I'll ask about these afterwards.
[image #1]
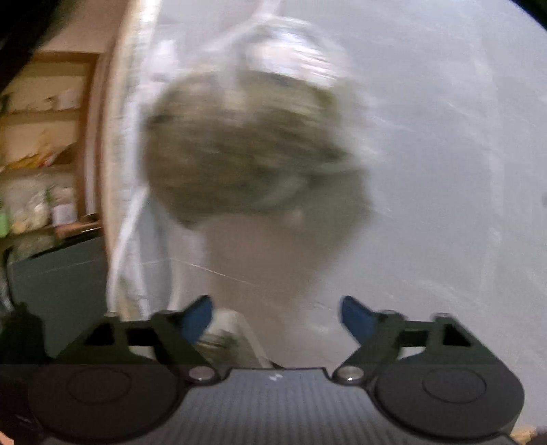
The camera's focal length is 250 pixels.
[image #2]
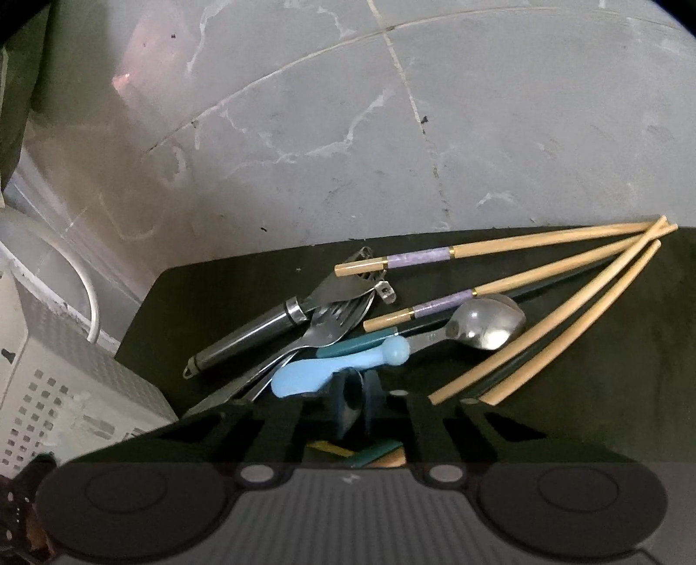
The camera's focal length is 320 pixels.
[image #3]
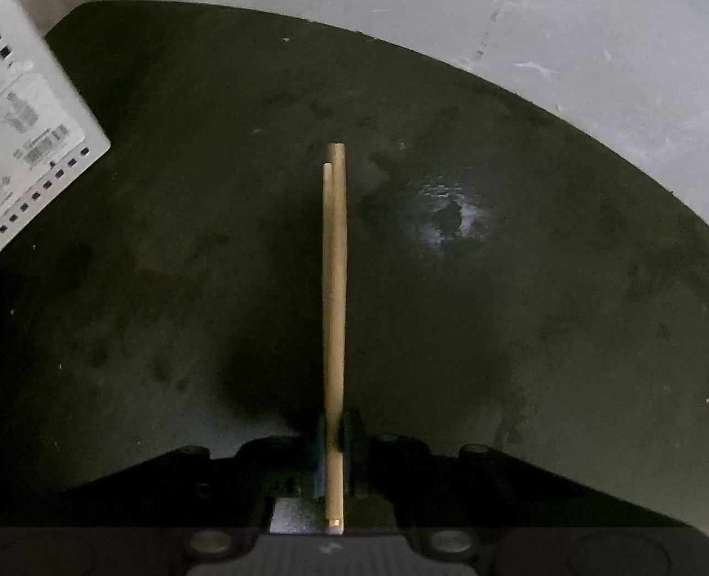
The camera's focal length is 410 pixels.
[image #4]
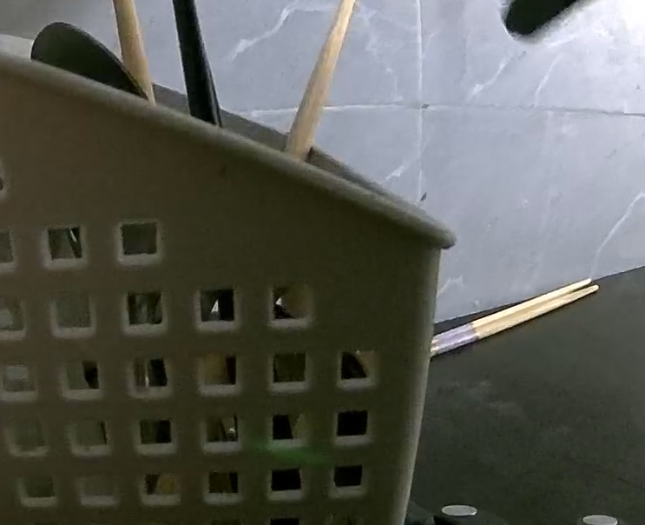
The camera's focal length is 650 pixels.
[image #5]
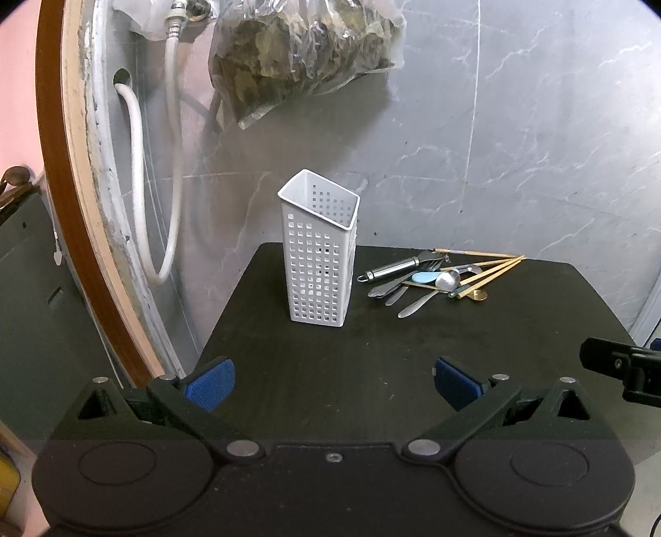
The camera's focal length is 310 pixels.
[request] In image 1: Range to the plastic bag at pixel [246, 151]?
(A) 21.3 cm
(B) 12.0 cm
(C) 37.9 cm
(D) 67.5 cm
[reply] A
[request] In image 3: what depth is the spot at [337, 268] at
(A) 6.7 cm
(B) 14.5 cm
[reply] B
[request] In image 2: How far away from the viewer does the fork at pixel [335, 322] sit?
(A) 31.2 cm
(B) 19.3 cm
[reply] B
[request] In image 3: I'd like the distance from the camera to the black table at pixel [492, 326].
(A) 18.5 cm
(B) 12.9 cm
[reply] A
